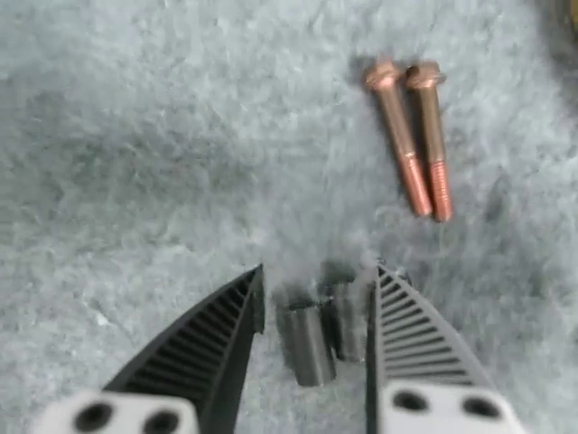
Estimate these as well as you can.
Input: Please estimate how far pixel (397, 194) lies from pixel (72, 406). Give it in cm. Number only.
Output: 16.1
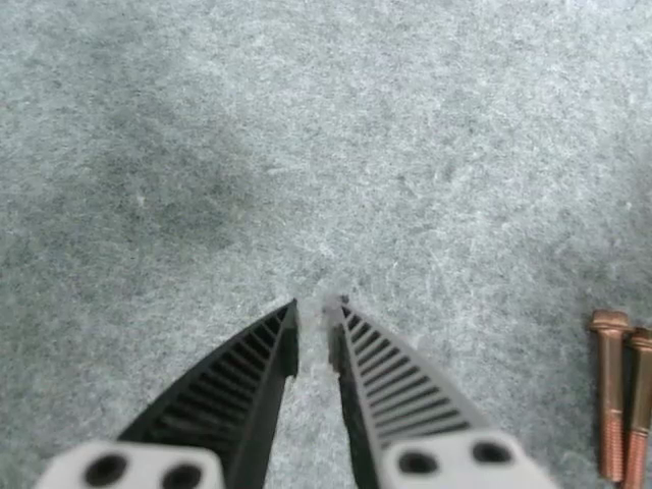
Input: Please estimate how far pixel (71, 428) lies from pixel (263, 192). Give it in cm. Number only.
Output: 13.1
